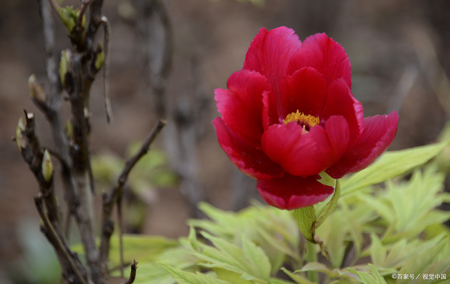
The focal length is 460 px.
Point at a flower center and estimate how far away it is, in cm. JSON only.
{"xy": [302, 120], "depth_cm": 32.8}
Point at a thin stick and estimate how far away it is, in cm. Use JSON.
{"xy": [117, 189], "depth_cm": 36.5}
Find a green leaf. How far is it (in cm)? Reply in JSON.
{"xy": [391, 166], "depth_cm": 35.8}
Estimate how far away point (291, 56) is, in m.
0.320
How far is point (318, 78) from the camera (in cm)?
31.6
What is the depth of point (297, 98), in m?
0.330
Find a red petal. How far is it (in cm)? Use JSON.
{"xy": [272, 55], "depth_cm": 32.1}
